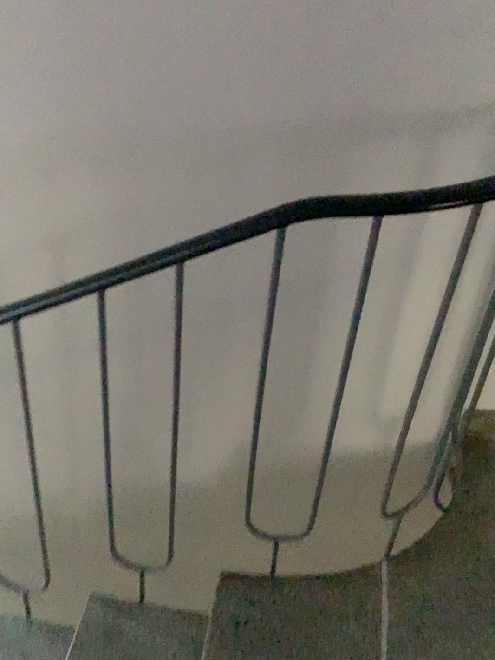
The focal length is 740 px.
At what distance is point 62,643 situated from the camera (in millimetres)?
1838

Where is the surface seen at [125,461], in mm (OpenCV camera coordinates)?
(-346, 372, 2090)

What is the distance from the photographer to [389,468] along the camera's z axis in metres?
1.59

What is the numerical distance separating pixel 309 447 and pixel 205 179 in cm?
84

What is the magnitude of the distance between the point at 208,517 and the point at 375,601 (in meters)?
0.76

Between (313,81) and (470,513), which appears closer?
(313,81)

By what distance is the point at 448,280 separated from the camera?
1.32 meters

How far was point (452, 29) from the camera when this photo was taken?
1.41m

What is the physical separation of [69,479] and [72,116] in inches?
42.8

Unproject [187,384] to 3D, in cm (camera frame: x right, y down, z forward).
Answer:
(-16, 14, 193)

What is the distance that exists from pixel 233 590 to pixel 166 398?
21.4 inches

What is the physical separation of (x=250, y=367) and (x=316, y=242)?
382mm

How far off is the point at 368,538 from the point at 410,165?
1222 mm

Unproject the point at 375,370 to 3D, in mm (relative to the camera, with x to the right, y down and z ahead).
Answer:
(328, 105, 1908)

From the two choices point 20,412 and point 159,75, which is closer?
point 159,75

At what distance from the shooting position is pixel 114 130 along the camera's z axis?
1504mm

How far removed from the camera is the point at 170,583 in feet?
8.00

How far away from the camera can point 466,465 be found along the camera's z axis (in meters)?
2.03

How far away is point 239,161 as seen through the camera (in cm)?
156

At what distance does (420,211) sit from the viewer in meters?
1.18

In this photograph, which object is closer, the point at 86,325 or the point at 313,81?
the point at 313,81
